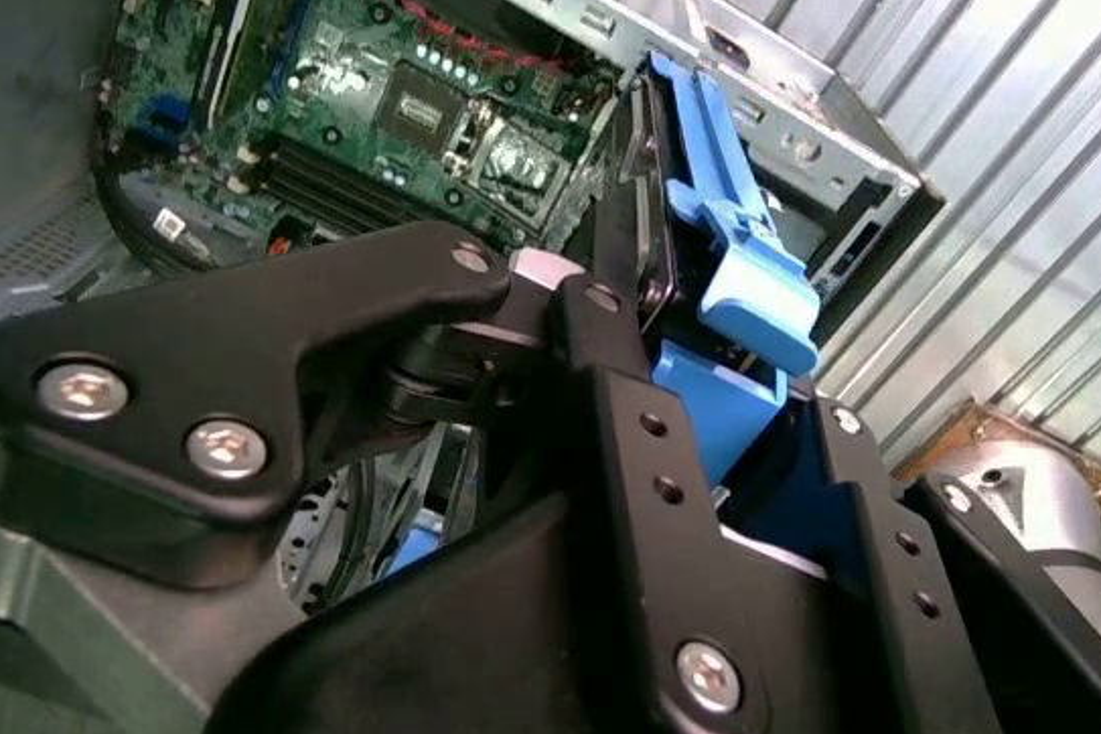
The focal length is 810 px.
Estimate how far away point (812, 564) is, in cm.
9.6
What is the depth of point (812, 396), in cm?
13.4
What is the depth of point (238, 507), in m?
0.06
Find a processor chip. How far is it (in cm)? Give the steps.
Pixel: (420, 108)
Endpoints: (386, 92), (455, 126)
Span in the image = √((455 − 386)² + (126 − 92)²) = 77 px
Actual span ≈ 4.0 cm
Depth = focal length × actual span / span in the image = 810 × 4.0 / 77 = 42.1 cm
